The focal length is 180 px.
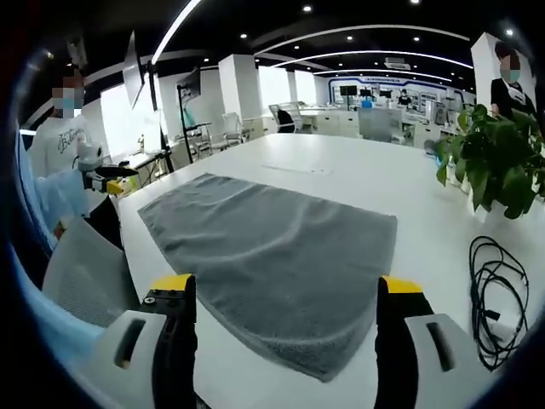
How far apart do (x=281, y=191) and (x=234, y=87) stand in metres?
4.749

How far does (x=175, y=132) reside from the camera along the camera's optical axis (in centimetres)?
415.6

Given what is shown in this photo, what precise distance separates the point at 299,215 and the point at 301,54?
6.813 m

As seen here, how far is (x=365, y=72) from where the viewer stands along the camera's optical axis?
532.3cm

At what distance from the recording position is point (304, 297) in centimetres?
21.4

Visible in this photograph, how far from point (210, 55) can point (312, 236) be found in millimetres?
5644

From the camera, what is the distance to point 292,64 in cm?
555.1

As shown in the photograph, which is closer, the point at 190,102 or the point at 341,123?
the point at 341,123

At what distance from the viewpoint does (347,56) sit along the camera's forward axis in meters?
4.763

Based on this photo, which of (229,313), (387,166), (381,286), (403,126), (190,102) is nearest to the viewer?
(381,286)

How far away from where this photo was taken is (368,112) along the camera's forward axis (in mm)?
2031

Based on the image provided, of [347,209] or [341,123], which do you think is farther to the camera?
[341,123]

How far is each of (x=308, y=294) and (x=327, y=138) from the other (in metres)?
0.982

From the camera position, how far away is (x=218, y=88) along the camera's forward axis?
4439 millimetres

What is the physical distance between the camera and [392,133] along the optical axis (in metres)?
1.958

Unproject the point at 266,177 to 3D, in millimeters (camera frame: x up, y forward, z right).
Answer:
(71, 591, -44)

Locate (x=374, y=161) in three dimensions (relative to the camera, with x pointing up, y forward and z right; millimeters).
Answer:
(145, 618, 367)
